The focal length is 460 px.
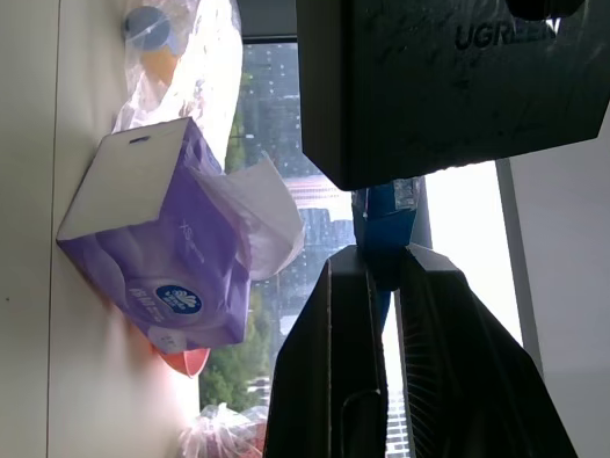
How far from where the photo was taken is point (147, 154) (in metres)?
0.276

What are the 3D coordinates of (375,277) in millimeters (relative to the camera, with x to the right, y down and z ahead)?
(14, 10, 91)

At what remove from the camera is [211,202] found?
0.290 metres

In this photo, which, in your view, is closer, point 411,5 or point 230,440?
point 411,5

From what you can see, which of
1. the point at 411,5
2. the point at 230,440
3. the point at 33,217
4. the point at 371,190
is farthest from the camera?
the point at 230,440

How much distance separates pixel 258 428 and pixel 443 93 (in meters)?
0.436

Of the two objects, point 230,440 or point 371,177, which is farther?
point 230,440

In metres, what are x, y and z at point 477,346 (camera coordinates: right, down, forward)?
(0.024, 0.017, 0.065)

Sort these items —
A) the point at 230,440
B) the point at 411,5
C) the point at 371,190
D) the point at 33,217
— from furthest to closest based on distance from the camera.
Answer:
the point at 230,440
the point at 33,217
the point at 371,190
the point at 411,5

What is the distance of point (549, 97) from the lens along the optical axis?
0.067 metres

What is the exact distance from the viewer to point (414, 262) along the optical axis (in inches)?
3.27

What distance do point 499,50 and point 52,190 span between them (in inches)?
9.16

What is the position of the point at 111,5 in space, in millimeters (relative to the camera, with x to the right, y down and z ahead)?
(-145, -168, 340)

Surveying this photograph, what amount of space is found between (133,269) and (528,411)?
24.0 centimetres

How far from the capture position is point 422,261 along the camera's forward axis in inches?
3.22

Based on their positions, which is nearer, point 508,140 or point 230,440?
point 508,140

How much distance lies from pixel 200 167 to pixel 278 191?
0.061 meters

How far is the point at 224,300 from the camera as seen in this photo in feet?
0.965

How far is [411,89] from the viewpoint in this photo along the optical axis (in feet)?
0.198

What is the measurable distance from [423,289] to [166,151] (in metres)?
0.232

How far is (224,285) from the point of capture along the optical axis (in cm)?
29.3

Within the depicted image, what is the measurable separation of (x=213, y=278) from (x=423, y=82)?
24.0cm

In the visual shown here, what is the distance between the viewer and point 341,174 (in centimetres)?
6.5
